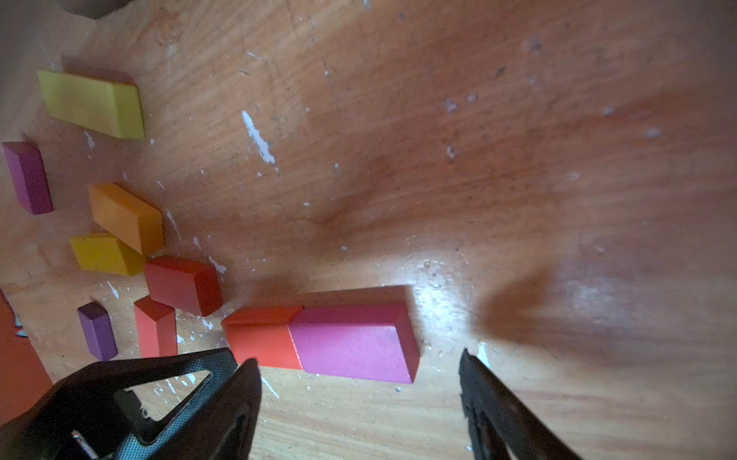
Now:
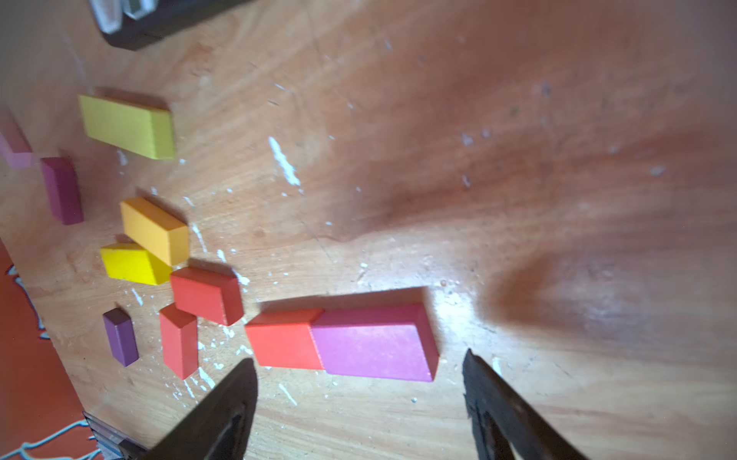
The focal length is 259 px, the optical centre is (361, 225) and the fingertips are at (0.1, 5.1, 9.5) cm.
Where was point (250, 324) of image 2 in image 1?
[230, 320]
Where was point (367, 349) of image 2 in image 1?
[346, 349]
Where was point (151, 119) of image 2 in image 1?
[114, 93]
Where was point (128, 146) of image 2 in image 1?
[92, 124]
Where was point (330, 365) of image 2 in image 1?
[309, 364]
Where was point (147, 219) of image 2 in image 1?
[115, 204]
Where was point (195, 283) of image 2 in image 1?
[169, 272]
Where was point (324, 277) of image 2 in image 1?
[303, 262]
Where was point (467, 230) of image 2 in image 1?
[452, 205]
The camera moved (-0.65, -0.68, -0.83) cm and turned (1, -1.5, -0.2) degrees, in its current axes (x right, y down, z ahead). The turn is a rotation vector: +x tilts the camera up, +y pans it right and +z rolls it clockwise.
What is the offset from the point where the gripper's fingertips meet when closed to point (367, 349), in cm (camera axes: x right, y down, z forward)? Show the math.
Match in image 1: (346, 349)
Lens distortion: small
With the camera's turn undone = (346, 349) rotated by (-1, 1.5, 0.2) degrees = (352, 354)
Parallax in x = 352 - 367 = -15 px
Pixels from centre = 352 - 361 = -9 px
Depth = (focal length * move right - pixels from centre * move ahead) / parallax = (259 * (-0.65) - (-9) * (-0.83)) / (-15) = (-168.35 - 7.47) / (-15) = -175.82 / (-15) = 11.7 cm
Right of the camera ≈ 0.3 cm
Down from the camera ≈ 5.2 cm
From the fingertips = (right, down, depth) - fingertips = (0.3, 5.2, 11.7) - (0.1, 5.1, 9.5) = (0.2, 0.1, 2.2) cm
Between the fingers? no
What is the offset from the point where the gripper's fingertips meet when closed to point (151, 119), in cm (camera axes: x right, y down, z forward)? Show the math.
Match in image 1: (114, 93)
Lens distortion: small
With the camera's turn undone = (114, 93) rotated by (-1, 1.5, 0.2) degrees = (129, 101)
Parallax in x = 129 - 151 = -22 px
Pixels from centre = 129 - 361 = -232 px
Depth = (focal length * move right - pixels from centre * move ahead) / parallax = (259 * (-0.65) - (-232) * (-0.83)) / (-22) = (-168.35 - 192.56) / (-22) = -360.91 / (-22) = 16.4 cm
Right of the camera ≈ -13.3 cm
Down from the camera ≈ -6.3 cm
From the fingertips = (right, down, depth) - fingertips = (-13.3, -6.3, 16.4) - (0.1, 5.1, 9.5) = (-13.4, -11.4, 6.9) cm
Between the fingers? no
